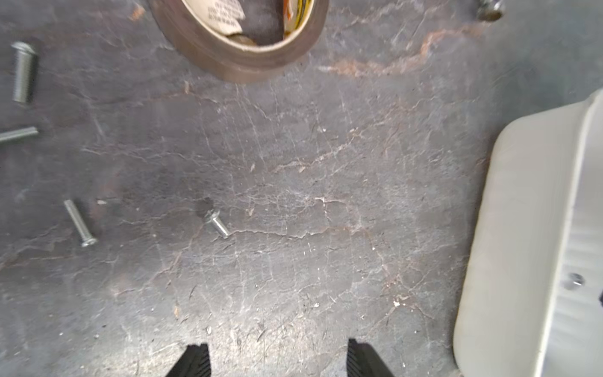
**Question:** So how far away from us is the spot at pixel (261, 252) in this picture in metres? Digits only.
**Answer:** 0.170

**Question:** So how far away from us is the desktop @ (304, 289) in this picture in metres? Digits only.
**Answer:** 0.184

**Question:** So how far away from us is the brown tape roll @ (237, 19) in this picture in metres? Digits only.
**Answer:** 0.155

**Question:** So how far away from us is the screws @ (216, 222) in this picture in metres? Digits only.
**Answer:** 0.153

**Question:** So how far away from us is the spot at pixel (410, 310) in this picture in metres? Digits only.
**Answer:** 0.228

**Question:** So how far away from us is the storage box @ (525, 218) in this picture in metres? Digits only.
**Answer:** 0.230

**Question:** How far into the scene is the spot at pixel (179, 144), counting from the camera in metres? Digits only.
**Answer:** 0.148

**Question:** Let me check the distance from the desktop @ (304, 289) to the screws @ (216, 222). Measure in metres. Digits only.
**Answer:** 0.072

